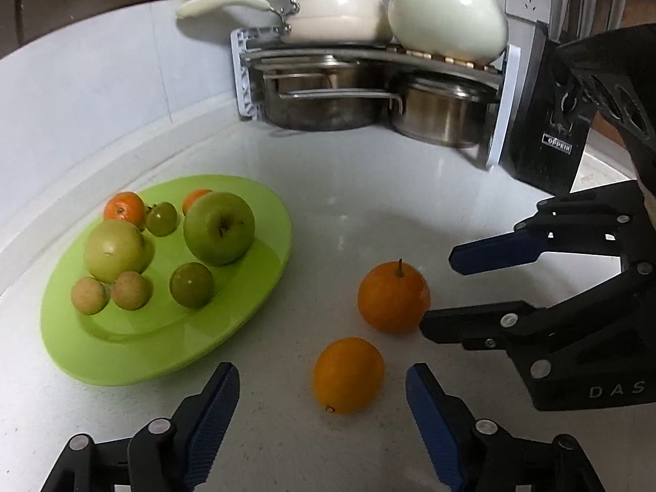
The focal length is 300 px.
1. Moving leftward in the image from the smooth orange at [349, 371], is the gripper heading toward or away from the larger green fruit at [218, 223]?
Toward.
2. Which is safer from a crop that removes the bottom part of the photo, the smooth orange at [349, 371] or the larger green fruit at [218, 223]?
The larger green fruit.
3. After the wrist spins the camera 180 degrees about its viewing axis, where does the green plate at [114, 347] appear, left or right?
Right.
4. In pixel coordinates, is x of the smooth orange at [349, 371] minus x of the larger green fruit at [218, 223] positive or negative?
Positive.
